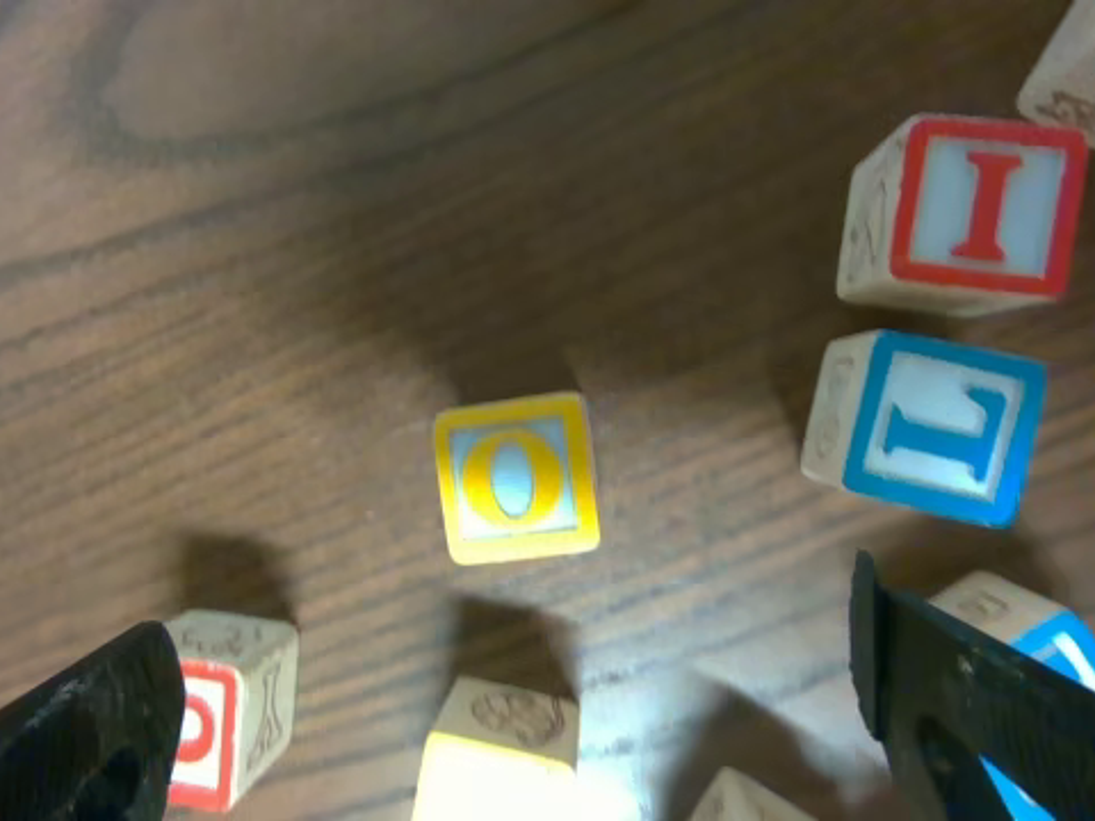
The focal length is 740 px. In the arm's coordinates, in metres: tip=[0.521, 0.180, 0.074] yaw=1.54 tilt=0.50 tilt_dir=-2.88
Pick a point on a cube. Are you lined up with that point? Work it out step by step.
Cube: at (968, 185)
Where the gripper would land: (554, 573)
Offset right in the picture: about 0.077 m
Offset up in the picture: about 0.076 m
Picture right, in the arm's axes = (cos(yaw), sin(yaw)) = (cos(1.54), sin(1.54)) = (0.031, 1.000)
Picture up, in the arm's axes = (-sin(yaw), cos(yaw)) = (-1.000, 0.031)
Move = offset right * picture right + offset up * picture up = 0.077 * (0.031, 1.000) + 0.076 * (-1.000, 0.031) = (-0.074, 0.079) m
Goal = tip + move = (0.521, 0.180) + (-0.074, 0.079) = (0.447, 0.259) m
Distance to move = sqrt((-0.074)^2 + 0.079^2) = 0.108 m
Lined up (within 0.02 m)? 0.108 >= 0.02, so no
